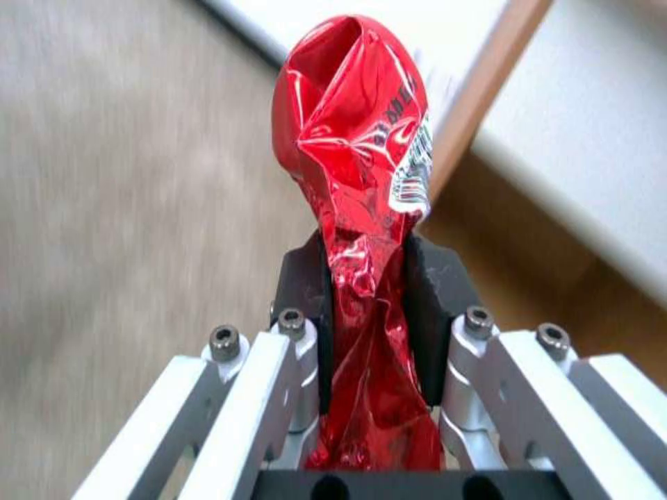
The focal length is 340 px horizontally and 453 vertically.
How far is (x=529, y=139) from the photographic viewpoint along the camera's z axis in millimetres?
348

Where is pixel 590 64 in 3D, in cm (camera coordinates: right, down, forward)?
(23.1, -12.7, 30.2)

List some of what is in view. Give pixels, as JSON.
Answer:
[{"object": "red snack packet", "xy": [358, 160]}]

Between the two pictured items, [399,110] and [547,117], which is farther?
[547,117]

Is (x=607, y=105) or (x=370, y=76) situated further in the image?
(x=607, y=105)

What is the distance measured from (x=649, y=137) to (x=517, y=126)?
4.24 inches

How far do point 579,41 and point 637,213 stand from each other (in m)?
0.145

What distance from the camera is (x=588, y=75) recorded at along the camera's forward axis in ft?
1.003

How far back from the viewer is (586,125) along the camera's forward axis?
322 millimetres

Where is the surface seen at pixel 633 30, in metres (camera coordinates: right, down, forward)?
(0.247, -0.138, 0.278)

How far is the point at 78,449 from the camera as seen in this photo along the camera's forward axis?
34.1 cm

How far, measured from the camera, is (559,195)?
0.357 metres

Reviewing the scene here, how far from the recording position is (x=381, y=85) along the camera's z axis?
4.20 inches

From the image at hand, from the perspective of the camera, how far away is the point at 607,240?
356 mm

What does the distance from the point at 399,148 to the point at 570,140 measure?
31.7 centimetres

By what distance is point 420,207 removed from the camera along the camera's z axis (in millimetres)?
108

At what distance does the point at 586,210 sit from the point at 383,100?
13.92 inches
